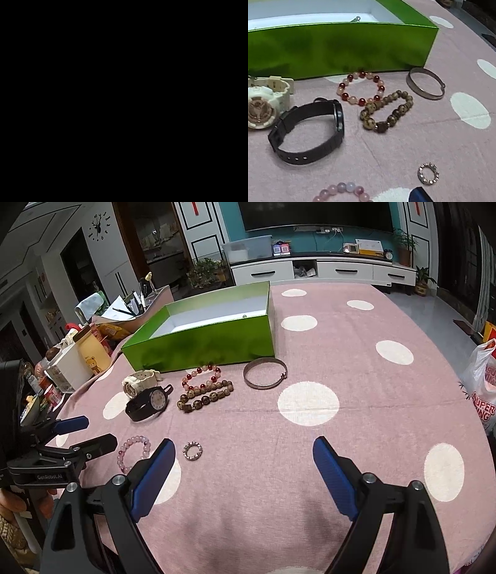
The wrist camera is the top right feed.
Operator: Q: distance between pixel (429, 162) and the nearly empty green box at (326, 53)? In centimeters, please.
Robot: About 16.1 cm
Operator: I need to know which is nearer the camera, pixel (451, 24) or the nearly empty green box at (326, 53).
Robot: The nearly empty green box at (326, 53)
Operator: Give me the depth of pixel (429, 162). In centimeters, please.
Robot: About 20.6 cm
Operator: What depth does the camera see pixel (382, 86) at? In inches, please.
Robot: About 10.3 in
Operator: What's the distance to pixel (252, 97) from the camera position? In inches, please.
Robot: About 6.4 in
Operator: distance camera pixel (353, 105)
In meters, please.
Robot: About 0.236 m
